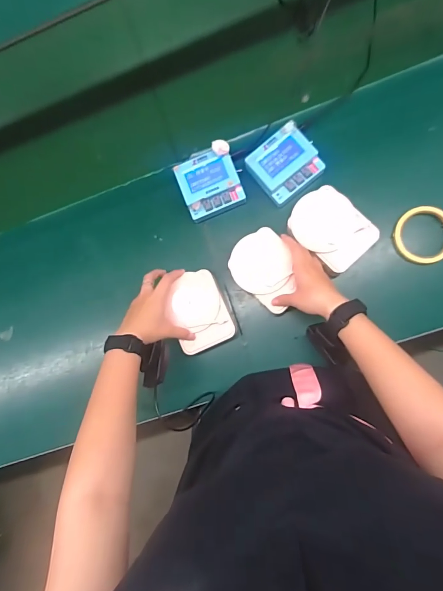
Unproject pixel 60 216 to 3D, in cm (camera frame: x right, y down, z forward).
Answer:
(-31.4, -15.5, 67.5)

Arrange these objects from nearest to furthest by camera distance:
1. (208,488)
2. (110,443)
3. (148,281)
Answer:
(208,488)
(110,443)
(148,281)

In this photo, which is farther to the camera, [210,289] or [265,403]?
[210,289]

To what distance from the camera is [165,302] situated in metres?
0.56

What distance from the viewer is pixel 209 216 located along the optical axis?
2.028ft

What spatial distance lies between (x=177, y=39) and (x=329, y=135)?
0.46m

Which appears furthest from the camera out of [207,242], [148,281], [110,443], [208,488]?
[207,242]

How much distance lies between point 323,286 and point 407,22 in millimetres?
509

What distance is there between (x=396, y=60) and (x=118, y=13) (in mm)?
586

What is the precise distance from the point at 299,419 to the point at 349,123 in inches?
21.22

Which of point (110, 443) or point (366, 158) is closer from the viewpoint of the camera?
point (110, 443)

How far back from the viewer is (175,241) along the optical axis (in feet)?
2.14

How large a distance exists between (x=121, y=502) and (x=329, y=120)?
676 millimetres

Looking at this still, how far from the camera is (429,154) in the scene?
61.7cm

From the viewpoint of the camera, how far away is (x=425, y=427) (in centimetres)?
36.5

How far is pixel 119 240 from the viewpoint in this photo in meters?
0.67

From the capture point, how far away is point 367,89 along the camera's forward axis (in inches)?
23.62

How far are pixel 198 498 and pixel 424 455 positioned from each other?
24.2cm

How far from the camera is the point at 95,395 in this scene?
44.8 centimetres

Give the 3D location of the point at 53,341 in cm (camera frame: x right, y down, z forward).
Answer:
(-34.2, 9.4, 70.4)

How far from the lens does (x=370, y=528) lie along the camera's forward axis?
21.5 centimetres

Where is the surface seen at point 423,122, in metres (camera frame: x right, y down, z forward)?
(0.353, -0.302, 0.604)

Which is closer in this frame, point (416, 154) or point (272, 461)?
point (272, 461)
